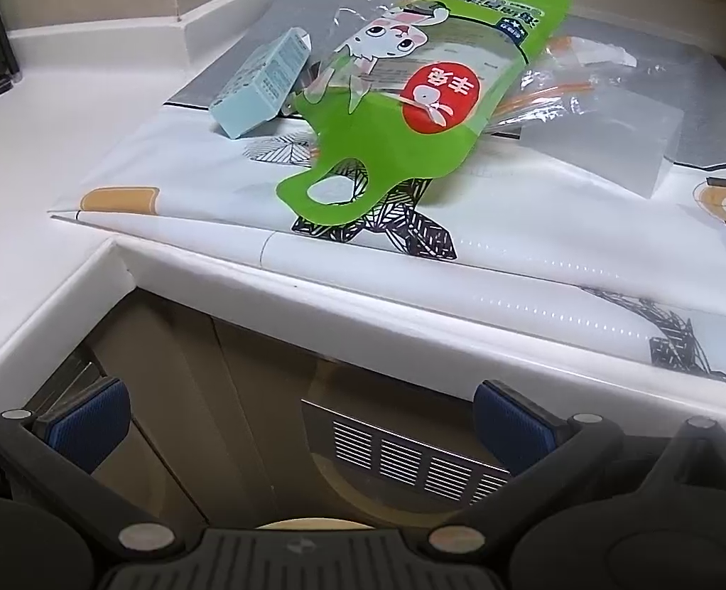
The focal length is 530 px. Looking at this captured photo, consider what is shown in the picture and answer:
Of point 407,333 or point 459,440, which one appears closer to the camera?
point 407,333

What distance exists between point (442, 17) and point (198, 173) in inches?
6.86

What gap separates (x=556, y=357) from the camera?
221 mm

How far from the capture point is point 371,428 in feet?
1.157

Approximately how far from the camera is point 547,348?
0.224 m

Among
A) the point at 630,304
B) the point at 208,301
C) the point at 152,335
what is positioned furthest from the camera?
the point at 152,335

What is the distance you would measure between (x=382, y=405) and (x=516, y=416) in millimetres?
212

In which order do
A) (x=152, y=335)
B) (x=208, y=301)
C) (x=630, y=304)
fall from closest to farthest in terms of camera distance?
(x=630, y=304) → (x=208, y=301) → (x=152, y=335)

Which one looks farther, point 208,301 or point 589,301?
point 208,301

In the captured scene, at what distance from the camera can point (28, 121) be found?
0.446 metres

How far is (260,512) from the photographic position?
1.965 ft

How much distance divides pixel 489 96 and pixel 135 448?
35.1 cm

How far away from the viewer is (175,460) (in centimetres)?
43.6

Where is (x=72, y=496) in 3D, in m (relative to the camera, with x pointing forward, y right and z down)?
(0.066, -0.041, 0.031)

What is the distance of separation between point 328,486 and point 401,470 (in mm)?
119

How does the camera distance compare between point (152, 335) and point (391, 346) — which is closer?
point (391, 346)

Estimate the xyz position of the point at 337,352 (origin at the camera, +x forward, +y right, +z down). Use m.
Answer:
(0.267, -0.012, 0.029)

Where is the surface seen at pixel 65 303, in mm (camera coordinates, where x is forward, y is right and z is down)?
(272, -169, 7)

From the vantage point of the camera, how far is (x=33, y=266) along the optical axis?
283 mm

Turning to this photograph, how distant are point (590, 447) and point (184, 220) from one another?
0.819 ft

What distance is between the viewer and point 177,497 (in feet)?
1.482

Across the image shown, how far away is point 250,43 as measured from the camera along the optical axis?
19.35 inches

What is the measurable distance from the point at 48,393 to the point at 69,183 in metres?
0.163
